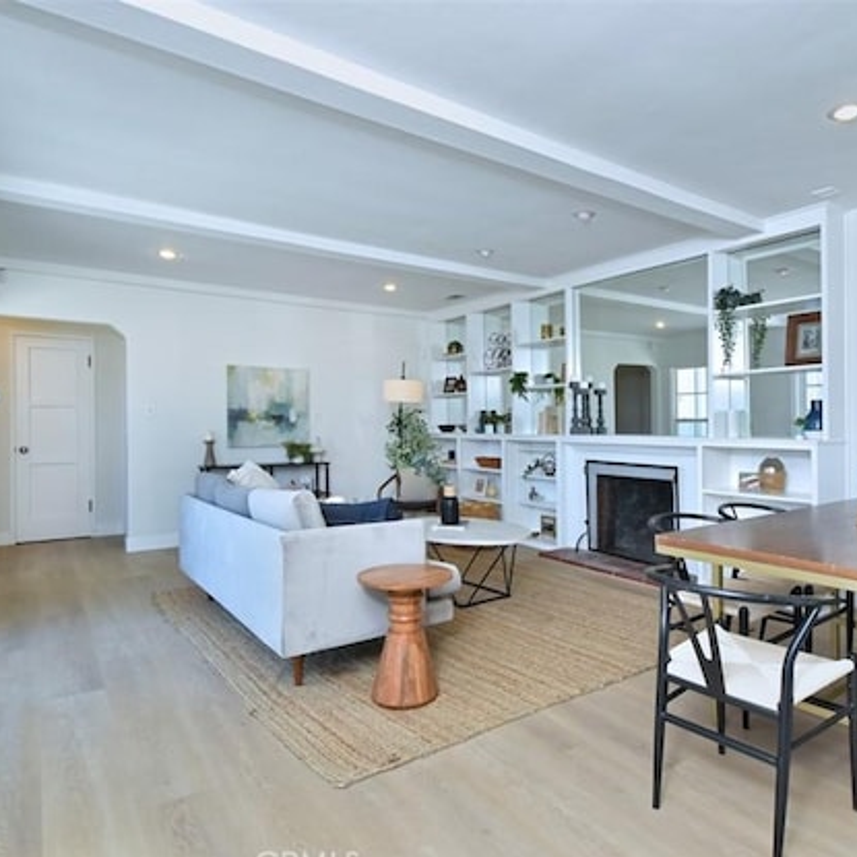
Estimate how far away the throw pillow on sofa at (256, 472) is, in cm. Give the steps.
Endpoints: (235, 468), (276, 488)
Physical size ~ 29.1 cm
Size in the image = sqrt((276 - 235)**2 + (488 - 468)**2) = 46 px
Focal length ~ 660 px
Distance = focal length * physical size / size in the image = 660 * 29.1 / 46 = 417.5 cm
